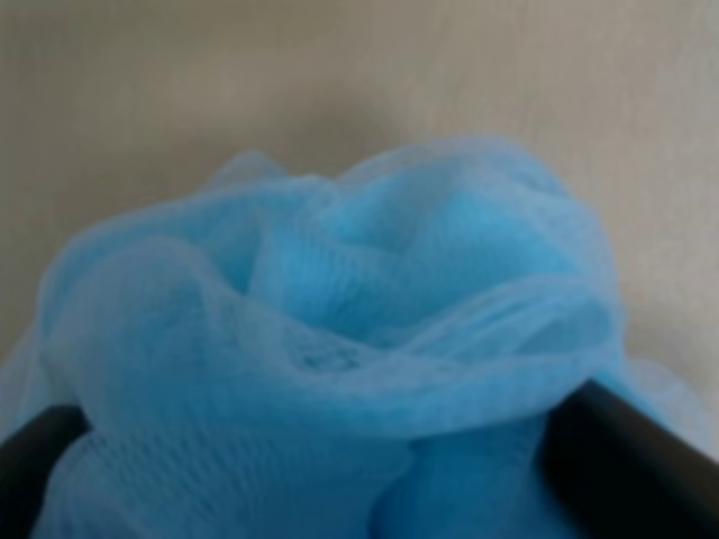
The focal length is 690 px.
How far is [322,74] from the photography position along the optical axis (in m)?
0.173

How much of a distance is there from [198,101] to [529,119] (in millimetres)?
83

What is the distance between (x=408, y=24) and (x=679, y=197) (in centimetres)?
7.9

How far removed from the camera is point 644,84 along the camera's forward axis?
0.561 ft

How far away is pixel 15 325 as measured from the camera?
0.570ft

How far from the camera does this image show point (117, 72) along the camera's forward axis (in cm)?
17.4

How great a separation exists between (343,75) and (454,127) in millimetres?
31

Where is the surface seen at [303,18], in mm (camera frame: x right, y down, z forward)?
(-16, -66, 173)

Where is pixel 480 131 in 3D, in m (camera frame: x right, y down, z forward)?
(0.028, -0.038, 0.171)

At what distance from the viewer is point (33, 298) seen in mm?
173

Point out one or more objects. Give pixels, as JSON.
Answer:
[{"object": "pouf", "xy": [338, 326]}]

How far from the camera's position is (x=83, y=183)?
0.570 feet

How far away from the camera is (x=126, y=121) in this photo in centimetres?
17.4

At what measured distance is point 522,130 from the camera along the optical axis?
0.171 metres

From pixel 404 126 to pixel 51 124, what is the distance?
0.290 ft
